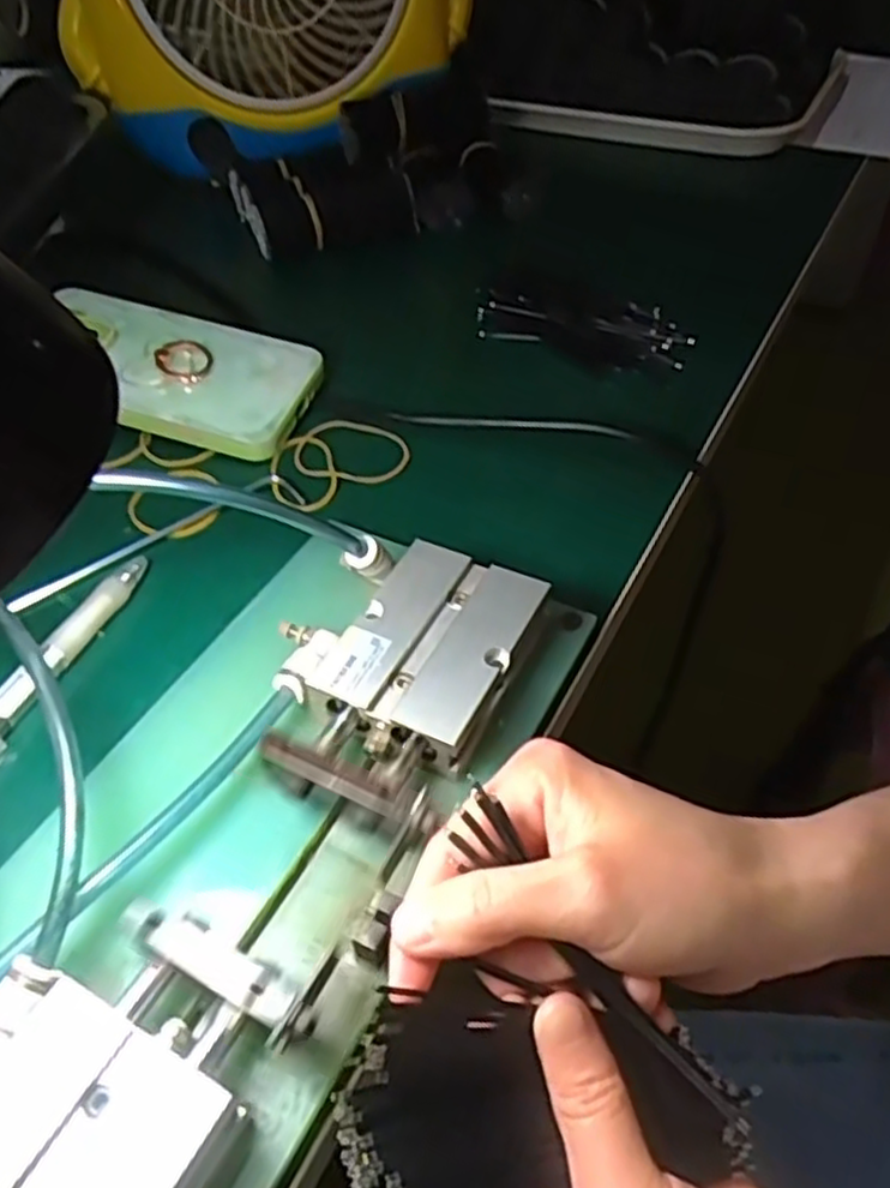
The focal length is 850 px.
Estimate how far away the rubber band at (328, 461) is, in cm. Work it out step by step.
Endpoints: (271, 491), (402, 437)
Physical size ≈ 6.6 cm
Size in the image = √((402 − 271)² + (491 − 437)²) = 142 px
Distance from the camera = focal length × physical size ÷ size in the image = 850 × 6.6 ÷ 142 = 39.5 cm
